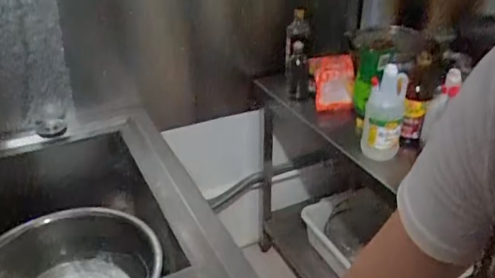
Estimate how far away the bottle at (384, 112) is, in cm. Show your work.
Opposite edges: (390, 63), (377, 161)
Real size: about 24.0 cm
Size in pixels = sqrt((390 - 377)^2 + (161 - 63)^2) = 99 px
Focal length: about 460 px
Distance = focal length * real size / size in pixels = 460 * 24.0 / 99 = 111.5 cm
